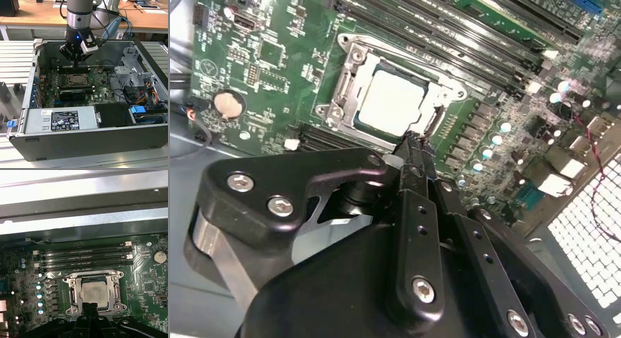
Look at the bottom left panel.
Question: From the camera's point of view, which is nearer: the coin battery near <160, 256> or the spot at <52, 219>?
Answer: the spot at <52, 219>

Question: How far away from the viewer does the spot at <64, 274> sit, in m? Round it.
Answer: 0.23 meters

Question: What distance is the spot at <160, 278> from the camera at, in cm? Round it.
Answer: 24 centimeters

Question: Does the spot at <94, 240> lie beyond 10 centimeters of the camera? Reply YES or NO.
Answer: YES

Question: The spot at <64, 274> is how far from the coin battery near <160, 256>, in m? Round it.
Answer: 0.16 meters

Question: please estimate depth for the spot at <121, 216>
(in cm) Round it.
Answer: 9 centimeters

